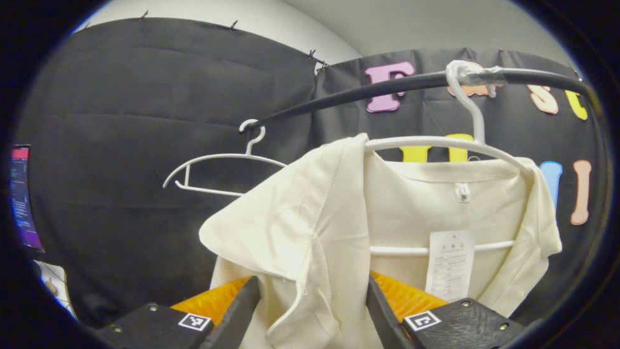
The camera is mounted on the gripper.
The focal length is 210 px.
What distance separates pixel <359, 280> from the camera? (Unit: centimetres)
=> 11.1cm
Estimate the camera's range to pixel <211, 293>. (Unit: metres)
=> 0.095m
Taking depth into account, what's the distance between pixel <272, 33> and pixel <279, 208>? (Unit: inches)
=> 63.1in
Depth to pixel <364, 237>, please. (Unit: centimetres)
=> 11.7cm
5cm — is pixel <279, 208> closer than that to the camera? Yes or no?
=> no
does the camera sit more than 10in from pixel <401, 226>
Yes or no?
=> no
